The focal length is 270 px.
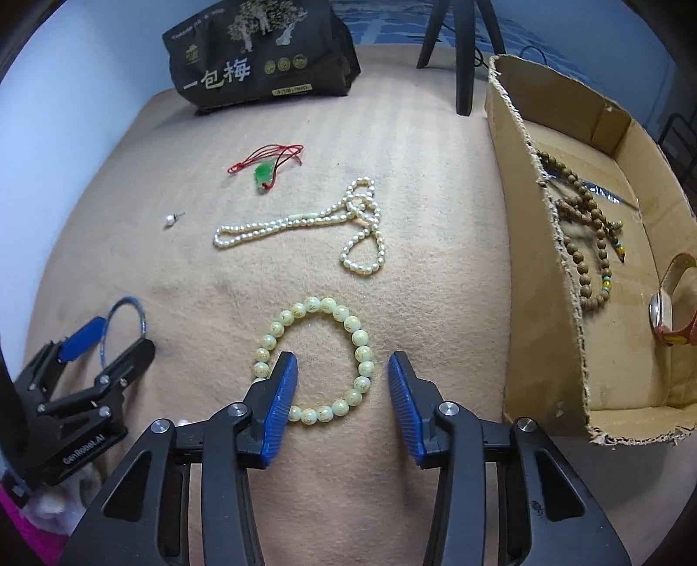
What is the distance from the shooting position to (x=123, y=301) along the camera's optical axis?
0.16 metres

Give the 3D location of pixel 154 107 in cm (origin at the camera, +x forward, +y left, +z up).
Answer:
(34.9, 38.5, 37.1)

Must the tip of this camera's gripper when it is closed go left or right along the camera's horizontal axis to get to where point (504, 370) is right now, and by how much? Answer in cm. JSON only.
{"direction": "right", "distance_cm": 7.5}

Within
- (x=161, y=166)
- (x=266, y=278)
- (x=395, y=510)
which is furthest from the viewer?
(x=161, y=166)

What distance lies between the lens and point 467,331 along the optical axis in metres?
0.12

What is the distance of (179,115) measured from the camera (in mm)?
298

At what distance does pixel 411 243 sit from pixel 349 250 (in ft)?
0.11

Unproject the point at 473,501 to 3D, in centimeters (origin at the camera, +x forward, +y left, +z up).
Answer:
(4.1, -3.0, -4.8)

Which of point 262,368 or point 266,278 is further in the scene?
point 266,278

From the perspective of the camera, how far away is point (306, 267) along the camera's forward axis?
0.14m

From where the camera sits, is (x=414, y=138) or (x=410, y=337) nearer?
(x=410, y=337)

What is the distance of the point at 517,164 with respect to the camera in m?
0.10

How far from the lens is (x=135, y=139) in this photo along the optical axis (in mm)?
310

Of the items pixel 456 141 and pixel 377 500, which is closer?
pixel 377 500

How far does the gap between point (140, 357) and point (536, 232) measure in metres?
0.22

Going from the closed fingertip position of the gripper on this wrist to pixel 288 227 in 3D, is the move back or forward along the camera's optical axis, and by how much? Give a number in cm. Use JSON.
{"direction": "forward", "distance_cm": 2.9}

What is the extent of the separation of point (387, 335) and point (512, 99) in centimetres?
23.1

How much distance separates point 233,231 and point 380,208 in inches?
3.76

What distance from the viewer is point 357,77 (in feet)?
0.79

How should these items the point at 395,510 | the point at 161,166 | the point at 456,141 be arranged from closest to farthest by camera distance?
the point at 395,510 → the point at 456,141 → the point at 161,166

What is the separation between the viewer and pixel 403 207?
150 millimetres

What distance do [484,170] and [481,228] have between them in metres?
0.05

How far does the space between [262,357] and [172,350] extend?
0.07m

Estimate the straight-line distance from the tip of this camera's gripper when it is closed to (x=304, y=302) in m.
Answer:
0.04

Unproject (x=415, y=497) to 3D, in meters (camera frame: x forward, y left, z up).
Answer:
(0.090, -0.032, -0.093)

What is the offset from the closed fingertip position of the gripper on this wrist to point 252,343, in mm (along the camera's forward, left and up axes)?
(3, 48, 8)

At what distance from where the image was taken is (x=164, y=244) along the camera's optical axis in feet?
0.58
